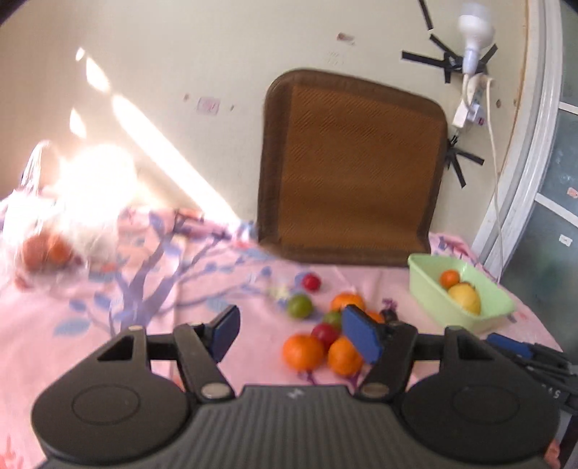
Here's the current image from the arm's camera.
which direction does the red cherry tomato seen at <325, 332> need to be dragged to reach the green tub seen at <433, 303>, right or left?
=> right
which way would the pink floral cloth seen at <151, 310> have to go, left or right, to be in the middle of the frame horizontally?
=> right
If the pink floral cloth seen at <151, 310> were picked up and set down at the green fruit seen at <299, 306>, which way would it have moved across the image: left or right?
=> right
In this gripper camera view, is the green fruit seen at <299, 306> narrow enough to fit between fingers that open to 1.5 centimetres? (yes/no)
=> no
